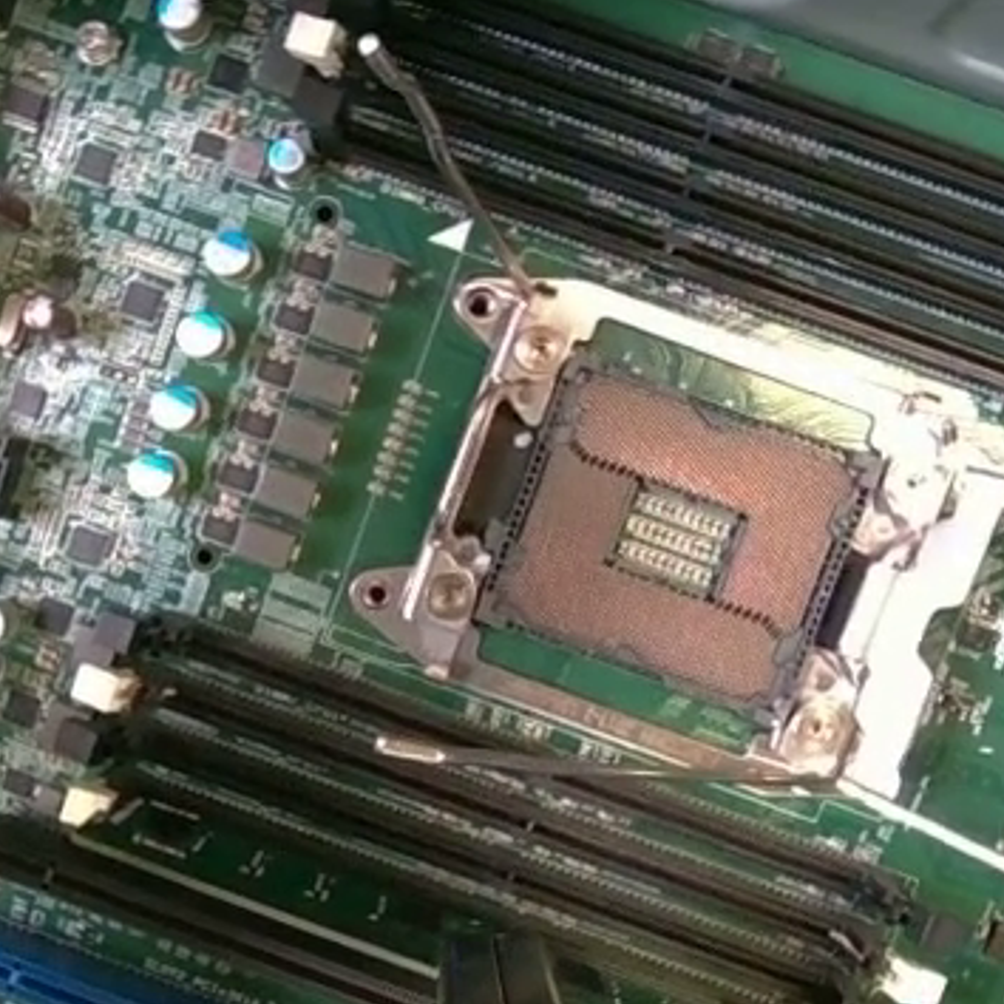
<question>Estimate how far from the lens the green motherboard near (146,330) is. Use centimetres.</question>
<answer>Maybe 20.6 cm.</answer>
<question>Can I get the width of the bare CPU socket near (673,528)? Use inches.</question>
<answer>Around 3.4 in, I'd say.</answer>
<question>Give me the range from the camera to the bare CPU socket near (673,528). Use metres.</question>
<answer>That's 0.204 m.</answer>
